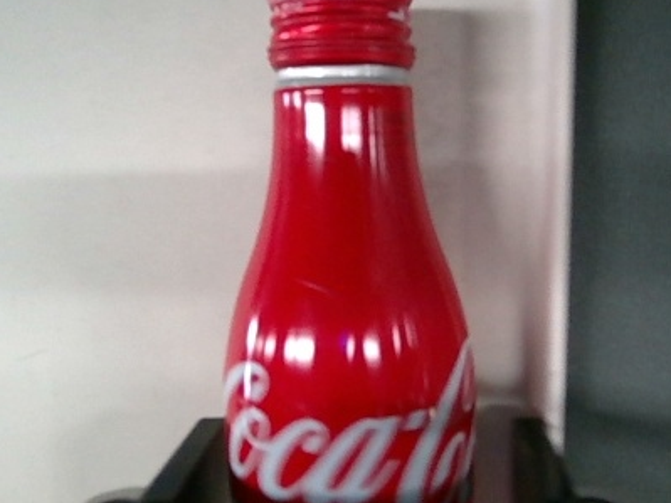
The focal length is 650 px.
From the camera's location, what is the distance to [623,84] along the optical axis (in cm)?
15.2

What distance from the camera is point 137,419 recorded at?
19.9 cm

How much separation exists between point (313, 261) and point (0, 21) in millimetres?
131

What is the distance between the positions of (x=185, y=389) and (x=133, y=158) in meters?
0.07

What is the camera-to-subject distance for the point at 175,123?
0.18 m

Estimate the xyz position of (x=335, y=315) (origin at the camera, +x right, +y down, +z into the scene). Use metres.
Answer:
(0.000, 0.012, 0.122)

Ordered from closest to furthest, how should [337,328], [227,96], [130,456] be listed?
[337,328] < [227,96] < [130,456]

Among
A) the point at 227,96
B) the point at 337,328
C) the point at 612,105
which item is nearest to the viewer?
the point at 337,328

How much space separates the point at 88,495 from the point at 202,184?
104 millimetres

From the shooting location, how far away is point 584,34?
15.3 centimetres

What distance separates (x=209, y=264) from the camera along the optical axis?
0.18 metres

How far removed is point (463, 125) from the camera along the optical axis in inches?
6.39

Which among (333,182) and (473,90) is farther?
(473,90)

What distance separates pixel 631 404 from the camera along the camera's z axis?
16.4 cm

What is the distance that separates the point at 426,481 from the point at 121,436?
11.1cm

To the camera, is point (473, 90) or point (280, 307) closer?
point (280, 307)

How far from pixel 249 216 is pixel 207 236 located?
0.01 metres

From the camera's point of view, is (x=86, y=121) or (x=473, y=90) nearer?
(x=473, y=90)

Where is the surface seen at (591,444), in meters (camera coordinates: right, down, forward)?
(0.068, 0.052, 0.168)

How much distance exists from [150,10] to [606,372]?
15.6cm

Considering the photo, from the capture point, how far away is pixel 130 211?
7.45 inches

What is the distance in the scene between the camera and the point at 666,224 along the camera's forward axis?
0.507 ft

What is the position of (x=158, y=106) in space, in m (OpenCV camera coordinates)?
(-0.048, -0.040, 0.182)
